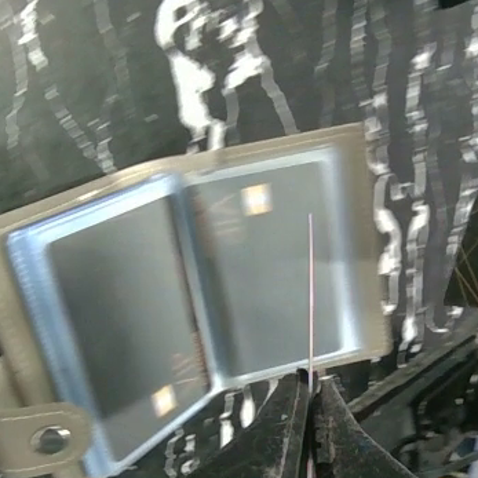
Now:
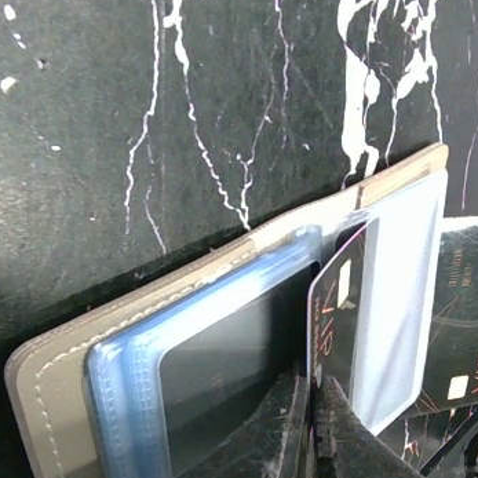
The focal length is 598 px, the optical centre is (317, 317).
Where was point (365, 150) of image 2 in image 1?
[208, 123]
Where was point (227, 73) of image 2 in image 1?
[73, 69]
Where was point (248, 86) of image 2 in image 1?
[91, 77]
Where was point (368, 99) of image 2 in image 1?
[202, 87]
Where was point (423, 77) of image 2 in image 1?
[254, 72]
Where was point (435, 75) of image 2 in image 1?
[271, 69]
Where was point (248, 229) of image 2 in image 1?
[108, 172]
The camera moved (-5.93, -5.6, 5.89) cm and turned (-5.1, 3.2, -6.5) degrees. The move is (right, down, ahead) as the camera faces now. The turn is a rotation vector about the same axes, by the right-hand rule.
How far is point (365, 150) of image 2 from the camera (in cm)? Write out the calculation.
In image 1: (208, 123)
Lens distortion: small
With the camera's turn undone = (208, 123) rotated by (5.1, -3.2, 6.5) degrees = (196, 46)
Disparity in x = 196 − 365 = -169 px
Pixels from centre = 196 − 317 = -121 px
Depth = (focal length × move right − pixels from centre × move ahead) / disparity = (598 × (-5.93) − (-121) × 5.89) / (-169) = (-3546.14 − (-712.69)) / (-169) = -2833.45 / (-169) = 16.8 cm
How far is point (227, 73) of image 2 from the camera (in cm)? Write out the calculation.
In image 1: (73, 69)
Lens distortion: small
With the camera's turn undone = (73, 69) rotated by (5.1, -3.2, 6.5) degrees = (56, -33)
Disparity in x = 56 − 227 = -171 px
Pixels from centre = 56 − 317 = -261 px
Depth = (focal length × move right − pixels from centre × move ahead) / disparity = (598 × (-5.93) − (-261) × 5.89) / (-171) = (-3546.14 − (-1537.29)) / (-171) = -2008.85 / (-171) = 11.7 cm
